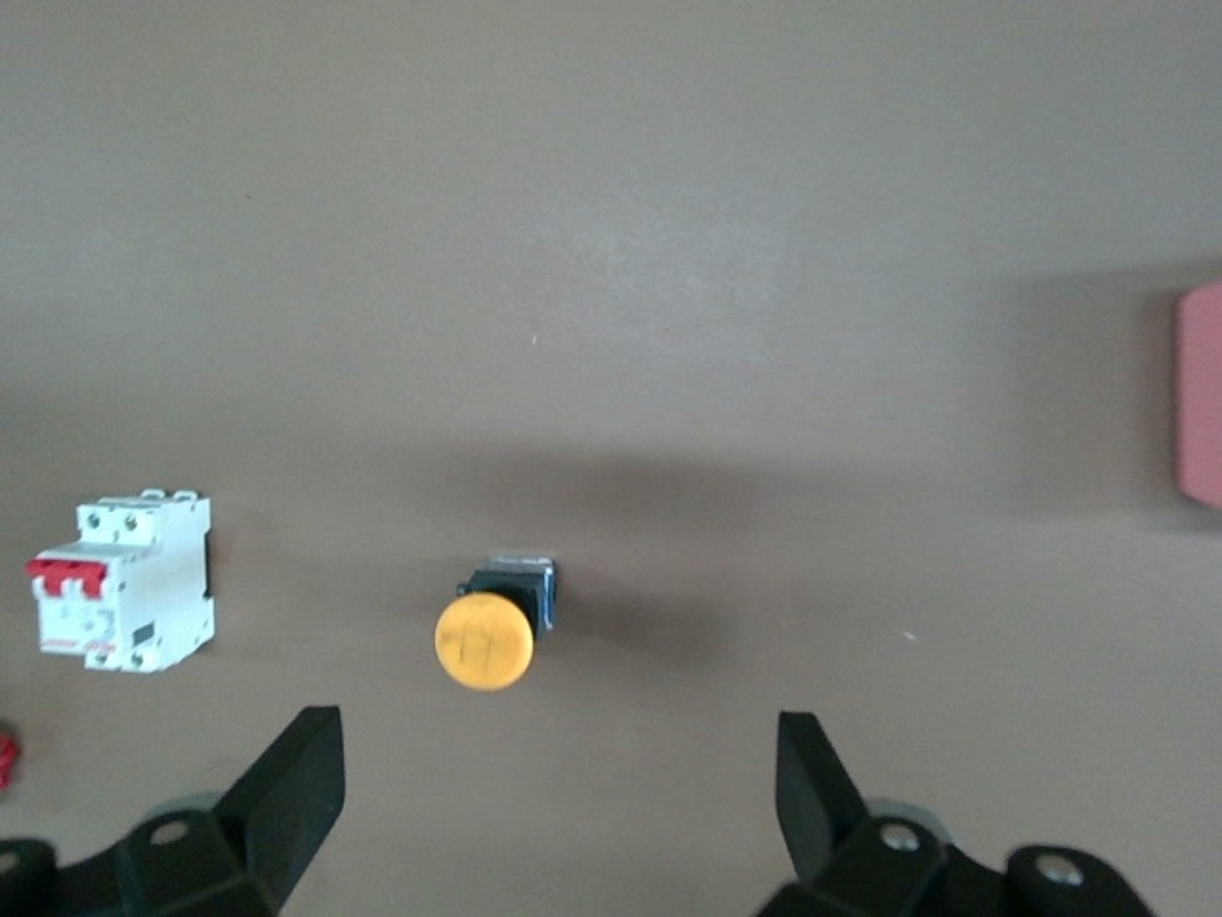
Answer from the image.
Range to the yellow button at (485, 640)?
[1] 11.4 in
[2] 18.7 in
[1]
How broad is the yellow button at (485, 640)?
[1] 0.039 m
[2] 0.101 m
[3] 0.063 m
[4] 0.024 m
[1]
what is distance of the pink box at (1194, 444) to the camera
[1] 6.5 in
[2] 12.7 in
[2]
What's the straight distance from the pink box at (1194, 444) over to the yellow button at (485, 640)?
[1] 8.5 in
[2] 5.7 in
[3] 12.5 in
[3]
